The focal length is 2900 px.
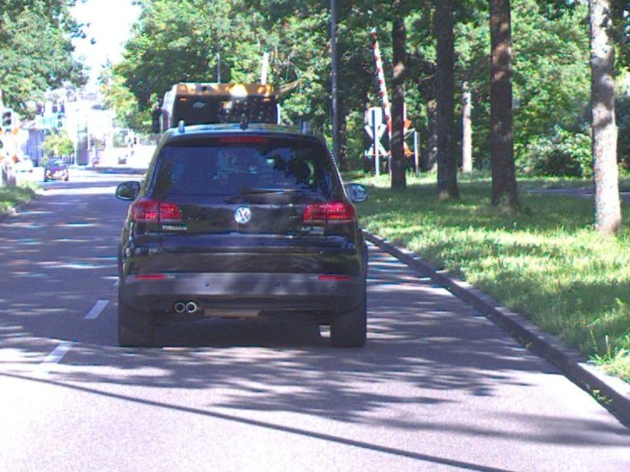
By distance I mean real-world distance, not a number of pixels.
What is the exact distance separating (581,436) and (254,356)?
5712mm

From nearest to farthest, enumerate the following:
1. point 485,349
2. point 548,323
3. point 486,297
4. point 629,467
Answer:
1. point 629,467
2. point 485,349
3. point 548,323
4. point 486,297

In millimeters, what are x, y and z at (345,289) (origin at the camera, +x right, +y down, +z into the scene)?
(209, 374, 20266)

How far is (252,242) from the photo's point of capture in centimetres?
2028

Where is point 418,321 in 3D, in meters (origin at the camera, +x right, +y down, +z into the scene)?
(0.89, 0.74, 24.94)

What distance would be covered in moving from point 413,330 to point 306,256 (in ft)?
12.3

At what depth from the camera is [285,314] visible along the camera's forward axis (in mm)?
20430

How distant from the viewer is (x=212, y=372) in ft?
63.6

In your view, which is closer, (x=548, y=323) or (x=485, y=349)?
(x=485, y=349)

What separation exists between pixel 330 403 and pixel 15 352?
183 inches

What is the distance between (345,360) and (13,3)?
46.5m

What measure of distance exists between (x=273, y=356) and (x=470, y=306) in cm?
635

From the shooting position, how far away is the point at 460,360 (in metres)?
20.3

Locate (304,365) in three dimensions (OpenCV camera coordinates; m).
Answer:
(-0.07, 0.89, 19.93)

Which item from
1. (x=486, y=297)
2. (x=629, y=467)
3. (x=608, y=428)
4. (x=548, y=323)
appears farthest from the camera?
(x=486, y=297)

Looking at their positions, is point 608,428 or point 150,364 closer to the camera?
point 608,428

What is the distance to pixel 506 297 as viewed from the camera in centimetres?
2682

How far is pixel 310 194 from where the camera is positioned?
20.3 meters

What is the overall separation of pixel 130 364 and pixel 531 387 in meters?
3.16

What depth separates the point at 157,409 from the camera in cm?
1662

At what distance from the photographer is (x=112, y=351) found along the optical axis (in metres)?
21.0

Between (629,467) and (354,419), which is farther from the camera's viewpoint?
(354,419)

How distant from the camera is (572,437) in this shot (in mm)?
15156
